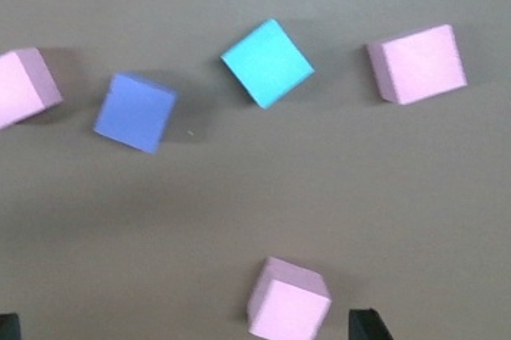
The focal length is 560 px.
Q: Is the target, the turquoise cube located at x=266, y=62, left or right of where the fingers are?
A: right
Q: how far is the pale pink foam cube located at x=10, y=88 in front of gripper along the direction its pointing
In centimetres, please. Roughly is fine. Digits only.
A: 35
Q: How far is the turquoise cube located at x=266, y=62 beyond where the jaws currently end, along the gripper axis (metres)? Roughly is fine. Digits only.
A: 0.35
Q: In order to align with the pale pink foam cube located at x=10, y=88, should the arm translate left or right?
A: left
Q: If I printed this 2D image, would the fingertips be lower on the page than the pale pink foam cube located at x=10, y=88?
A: yes
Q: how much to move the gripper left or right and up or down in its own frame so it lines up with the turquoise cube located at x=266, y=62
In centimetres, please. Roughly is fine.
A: right: 5 and up: 7
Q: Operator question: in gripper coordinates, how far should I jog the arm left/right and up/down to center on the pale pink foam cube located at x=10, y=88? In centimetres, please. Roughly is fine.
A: left: 18 and up: 4
